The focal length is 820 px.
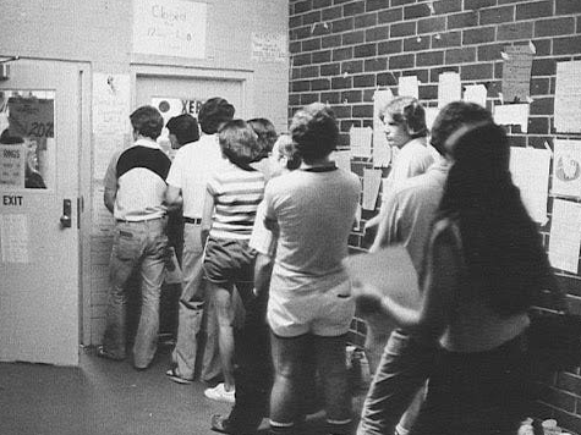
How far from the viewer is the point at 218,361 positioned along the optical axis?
503 centimetres

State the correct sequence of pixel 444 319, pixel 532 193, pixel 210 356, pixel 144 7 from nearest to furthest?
pixel 444 319, pixel 532 193, pixel 210 356, pixel 144 7

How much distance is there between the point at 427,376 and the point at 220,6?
12.9ft

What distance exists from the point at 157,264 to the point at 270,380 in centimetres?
140

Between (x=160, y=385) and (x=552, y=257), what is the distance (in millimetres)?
2364

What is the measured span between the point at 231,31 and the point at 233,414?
3125mm

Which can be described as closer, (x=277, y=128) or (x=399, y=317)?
(x=399, y=317)

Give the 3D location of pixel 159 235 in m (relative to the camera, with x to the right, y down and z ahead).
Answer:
(-0.82, 0.11, 5.16)

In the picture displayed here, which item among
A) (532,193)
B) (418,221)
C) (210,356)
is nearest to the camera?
(418,221)

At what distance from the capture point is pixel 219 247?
4.33 metres

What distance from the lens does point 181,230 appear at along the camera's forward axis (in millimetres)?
5690

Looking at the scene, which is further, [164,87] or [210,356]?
[164,87]

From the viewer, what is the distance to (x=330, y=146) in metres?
3.28

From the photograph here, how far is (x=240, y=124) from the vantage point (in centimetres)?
434

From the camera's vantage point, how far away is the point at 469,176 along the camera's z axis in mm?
2455

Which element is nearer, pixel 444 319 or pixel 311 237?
pixel 444 319

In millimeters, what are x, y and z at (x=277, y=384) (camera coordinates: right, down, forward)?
(-55, 677, 3332)

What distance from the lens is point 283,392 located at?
3.30 m

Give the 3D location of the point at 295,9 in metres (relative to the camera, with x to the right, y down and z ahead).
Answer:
(0.04, -1.60, 6.27)

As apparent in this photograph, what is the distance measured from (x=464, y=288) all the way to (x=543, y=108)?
1965 mm

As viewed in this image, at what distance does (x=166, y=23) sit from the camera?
588 cm

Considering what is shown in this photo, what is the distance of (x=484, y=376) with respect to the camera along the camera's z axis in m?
2.37

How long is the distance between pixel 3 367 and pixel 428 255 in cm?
366
